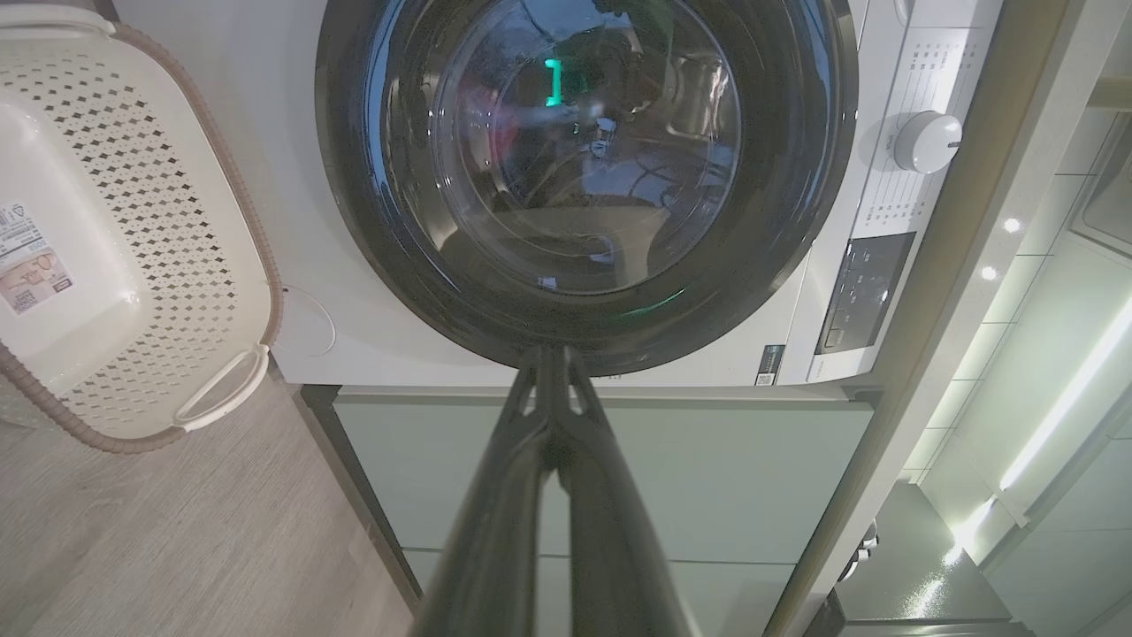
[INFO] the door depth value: 18 inches
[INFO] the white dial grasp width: 2 inches
